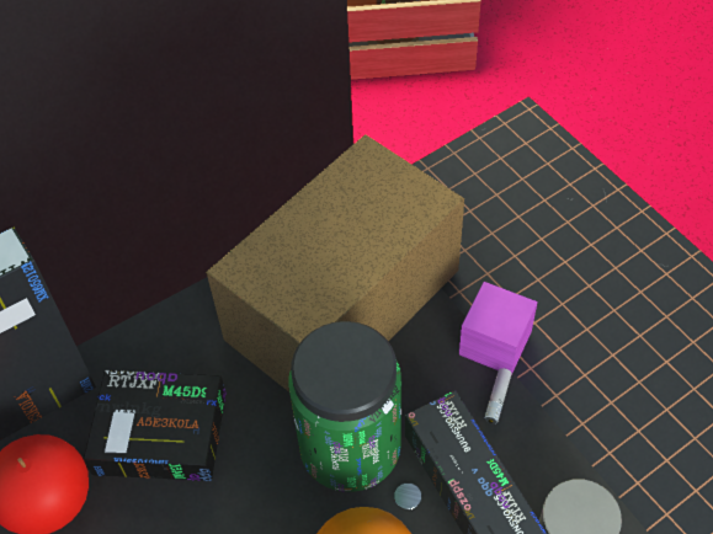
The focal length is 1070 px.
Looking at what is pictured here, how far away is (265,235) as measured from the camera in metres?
0.796

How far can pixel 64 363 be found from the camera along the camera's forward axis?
794 mm

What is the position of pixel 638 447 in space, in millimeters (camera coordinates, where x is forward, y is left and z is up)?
(800, -213, -136)

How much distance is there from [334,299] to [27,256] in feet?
0.683

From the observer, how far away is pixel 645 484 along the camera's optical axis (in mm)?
783

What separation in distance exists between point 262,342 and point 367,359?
12.2 cm

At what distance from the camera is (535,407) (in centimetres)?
81.8

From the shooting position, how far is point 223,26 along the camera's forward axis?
3.831ft

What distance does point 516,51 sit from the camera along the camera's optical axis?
7.458 ft

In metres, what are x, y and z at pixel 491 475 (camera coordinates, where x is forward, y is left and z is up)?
(0.749, -0.095, -0.146)

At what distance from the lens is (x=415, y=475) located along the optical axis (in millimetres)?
790

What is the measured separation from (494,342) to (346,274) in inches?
5.02

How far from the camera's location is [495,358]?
0.825 meters

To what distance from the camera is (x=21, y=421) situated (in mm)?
815

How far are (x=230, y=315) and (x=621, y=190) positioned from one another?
36.9 cm

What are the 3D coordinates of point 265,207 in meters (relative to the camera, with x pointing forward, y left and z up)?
(1.448, 0.123, 0.081)

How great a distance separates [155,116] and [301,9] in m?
0.205
